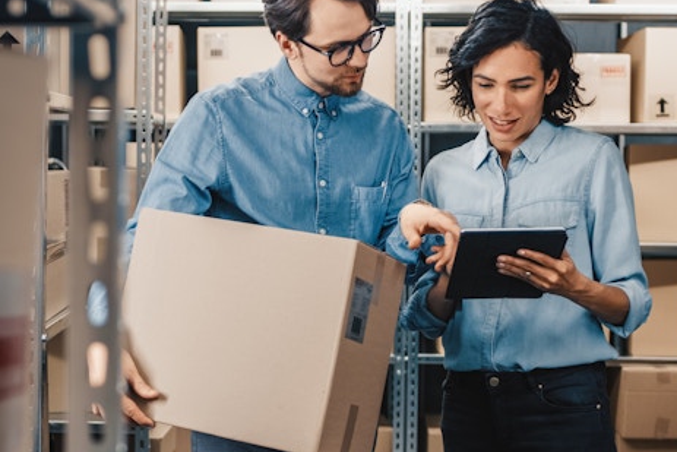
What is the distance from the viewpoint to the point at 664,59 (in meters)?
3.53

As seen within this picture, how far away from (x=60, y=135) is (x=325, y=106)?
2.74 metres

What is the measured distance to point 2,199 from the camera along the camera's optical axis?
52cm

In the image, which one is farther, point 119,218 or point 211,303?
point 211,303

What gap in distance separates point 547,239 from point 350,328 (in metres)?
0.46

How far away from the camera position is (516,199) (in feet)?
6.27

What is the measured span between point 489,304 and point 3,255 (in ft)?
4.75

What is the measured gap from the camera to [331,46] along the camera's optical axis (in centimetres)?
161

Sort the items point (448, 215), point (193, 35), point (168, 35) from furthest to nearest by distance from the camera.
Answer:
point (193, 35)
point (168, 35)
point (448, 215)

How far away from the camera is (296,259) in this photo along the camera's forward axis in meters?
1.39

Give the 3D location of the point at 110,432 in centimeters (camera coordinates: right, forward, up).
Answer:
(-15, 65, -13)

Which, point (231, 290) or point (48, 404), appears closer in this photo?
point (231, 290)

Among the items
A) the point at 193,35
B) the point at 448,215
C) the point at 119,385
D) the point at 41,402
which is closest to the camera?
the point at 119,385

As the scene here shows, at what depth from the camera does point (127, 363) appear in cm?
143

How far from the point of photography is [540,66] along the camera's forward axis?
196cm

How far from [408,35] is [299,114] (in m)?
1.92

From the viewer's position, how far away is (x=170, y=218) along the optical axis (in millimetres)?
1430

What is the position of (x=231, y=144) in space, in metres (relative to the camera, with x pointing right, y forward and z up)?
(-0.17, 1.59, 0.13)

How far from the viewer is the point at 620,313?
181 cm

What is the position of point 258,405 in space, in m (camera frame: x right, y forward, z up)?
(-0.11, 1.39, -0.25)

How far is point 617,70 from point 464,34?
1.69 metres

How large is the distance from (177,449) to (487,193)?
2.09m

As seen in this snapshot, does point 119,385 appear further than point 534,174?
No
